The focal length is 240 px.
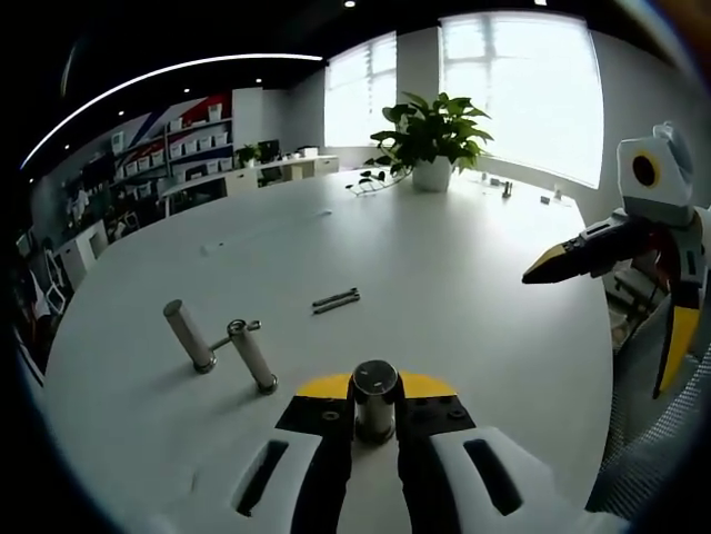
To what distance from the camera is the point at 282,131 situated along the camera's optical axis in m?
4.560

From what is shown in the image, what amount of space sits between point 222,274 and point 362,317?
0.221 meters

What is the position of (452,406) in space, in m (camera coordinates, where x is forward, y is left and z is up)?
(0.074, -0.031, -0.050)

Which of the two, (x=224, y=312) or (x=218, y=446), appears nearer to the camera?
(x=218, y=446)

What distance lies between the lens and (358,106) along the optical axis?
3010mm

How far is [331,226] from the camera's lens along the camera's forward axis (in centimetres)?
44.5

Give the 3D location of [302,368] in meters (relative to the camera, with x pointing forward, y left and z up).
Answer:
(0.170, 0.054, -0.077)

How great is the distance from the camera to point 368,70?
2.580m

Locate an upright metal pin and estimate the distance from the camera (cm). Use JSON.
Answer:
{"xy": [376, 409], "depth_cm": 9.7}

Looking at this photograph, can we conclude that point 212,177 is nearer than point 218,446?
No

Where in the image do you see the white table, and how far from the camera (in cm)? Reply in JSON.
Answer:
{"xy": [467, 278], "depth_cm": 28.3}

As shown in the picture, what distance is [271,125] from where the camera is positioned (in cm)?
429.9

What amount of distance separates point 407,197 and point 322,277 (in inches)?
18.50

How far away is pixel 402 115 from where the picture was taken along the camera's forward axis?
0.661 metres

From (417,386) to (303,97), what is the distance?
17.903 feet

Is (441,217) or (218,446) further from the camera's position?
(441,217)

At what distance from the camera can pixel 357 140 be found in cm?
330.9

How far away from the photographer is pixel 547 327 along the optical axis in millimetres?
198

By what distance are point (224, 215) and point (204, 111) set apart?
532.7 cm
